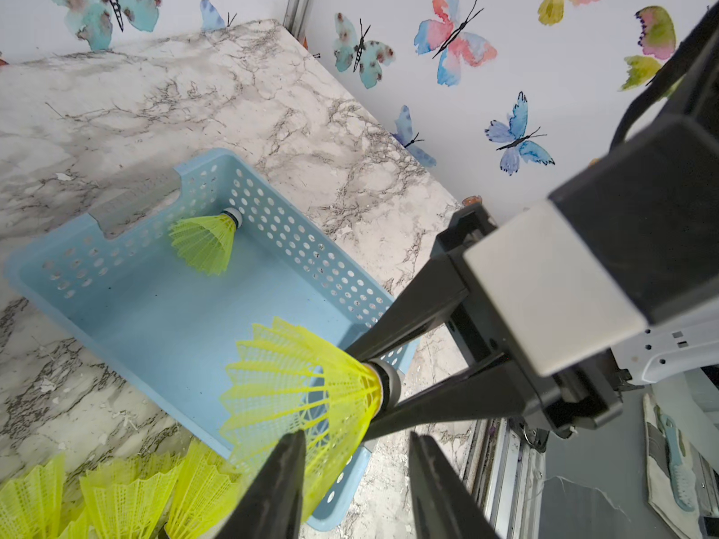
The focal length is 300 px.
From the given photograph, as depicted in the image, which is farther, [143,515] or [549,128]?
[549,128]

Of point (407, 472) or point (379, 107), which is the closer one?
point (407, 472)

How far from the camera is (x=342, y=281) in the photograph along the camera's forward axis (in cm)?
36.3

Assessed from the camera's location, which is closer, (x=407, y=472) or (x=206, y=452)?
(x=206, y=452)

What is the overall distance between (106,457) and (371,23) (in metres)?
0.756

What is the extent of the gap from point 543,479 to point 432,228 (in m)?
0.407

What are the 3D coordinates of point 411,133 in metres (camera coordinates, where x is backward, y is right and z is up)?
(-0.704, 0.121, 0.293)

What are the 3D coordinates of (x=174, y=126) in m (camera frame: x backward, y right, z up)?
(-0.415, -0.255, 0.184)

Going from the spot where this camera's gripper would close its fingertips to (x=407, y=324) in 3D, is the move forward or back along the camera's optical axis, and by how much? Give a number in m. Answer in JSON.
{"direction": "forward", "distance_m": 0.041}

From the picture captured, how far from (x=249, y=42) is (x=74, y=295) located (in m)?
0.529

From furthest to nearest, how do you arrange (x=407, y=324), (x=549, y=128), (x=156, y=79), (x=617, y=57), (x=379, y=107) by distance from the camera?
(x=379, y=107)
(x=549, y=128)
(x=617, y=57)
(x=156, y=79)
(x=407, y=324)

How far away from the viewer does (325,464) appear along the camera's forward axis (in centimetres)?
11.5

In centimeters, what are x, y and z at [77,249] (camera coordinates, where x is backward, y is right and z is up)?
(-23.7, -22.4, 1.5)

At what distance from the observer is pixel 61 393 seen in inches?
9.73

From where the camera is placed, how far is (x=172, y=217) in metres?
0.313

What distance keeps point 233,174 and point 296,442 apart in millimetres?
316

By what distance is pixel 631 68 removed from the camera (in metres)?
0.481

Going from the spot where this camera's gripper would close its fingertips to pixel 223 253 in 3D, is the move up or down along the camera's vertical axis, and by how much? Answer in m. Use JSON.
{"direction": "up", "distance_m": 0.069}

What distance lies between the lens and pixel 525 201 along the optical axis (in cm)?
66.6

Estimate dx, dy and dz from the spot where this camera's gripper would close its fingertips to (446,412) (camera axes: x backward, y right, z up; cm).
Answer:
(-3.2, 3.8, -0.4)

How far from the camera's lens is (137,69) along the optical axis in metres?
0.429

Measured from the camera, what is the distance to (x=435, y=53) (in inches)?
23.47

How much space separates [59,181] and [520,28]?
0.686 meters

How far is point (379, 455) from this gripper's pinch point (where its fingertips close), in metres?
0.296

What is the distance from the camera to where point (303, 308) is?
380mm

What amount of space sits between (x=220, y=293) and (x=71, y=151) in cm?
22.4

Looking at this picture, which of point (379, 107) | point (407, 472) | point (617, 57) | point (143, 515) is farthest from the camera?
point (379, 107)
